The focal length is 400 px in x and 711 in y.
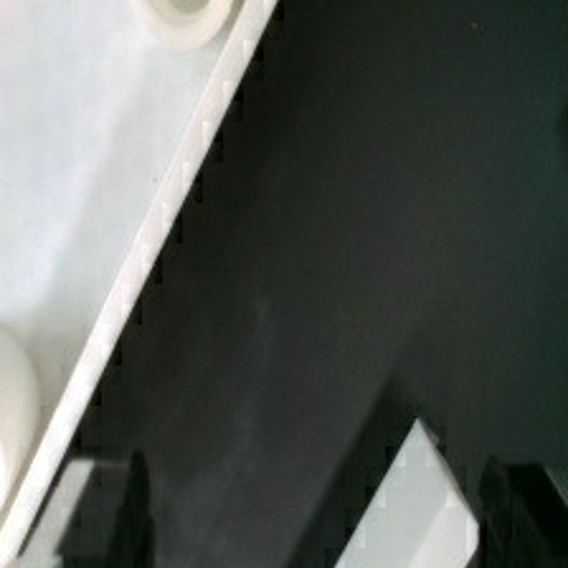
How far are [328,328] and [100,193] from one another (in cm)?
8.9

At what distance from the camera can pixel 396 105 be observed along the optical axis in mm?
152

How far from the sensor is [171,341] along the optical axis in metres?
0.15

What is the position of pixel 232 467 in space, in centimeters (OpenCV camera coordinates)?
(-2.3, 4.4, 16.7)

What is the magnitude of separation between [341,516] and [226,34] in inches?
4.87

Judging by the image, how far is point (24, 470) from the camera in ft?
0.47

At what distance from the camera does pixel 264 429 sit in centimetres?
16.6

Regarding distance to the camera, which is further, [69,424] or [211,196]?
[211,196]

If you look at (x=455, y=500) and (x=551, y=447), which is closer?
(x=455, y=500)

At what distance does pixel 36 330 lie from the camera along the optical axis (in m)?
0.14

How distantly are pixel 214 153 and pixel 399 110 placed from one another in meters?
0.07

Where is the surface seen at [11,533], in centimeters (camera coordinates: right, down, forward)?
(-9.0, 4.7, 13.0)

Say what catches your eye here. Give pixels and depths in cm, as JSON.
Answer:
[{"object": "large white panel", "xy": [90, 178], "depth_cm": 13.7}]

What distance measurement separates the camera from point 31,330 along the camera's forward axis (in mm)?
144

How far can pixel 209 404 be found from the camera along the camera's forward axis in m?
0.16

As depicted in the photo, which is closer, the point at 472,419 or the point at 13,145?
the point at 13,145

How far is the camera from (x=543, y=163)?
16.6cm

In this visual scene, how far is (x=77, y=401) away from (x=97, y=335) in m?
0.01
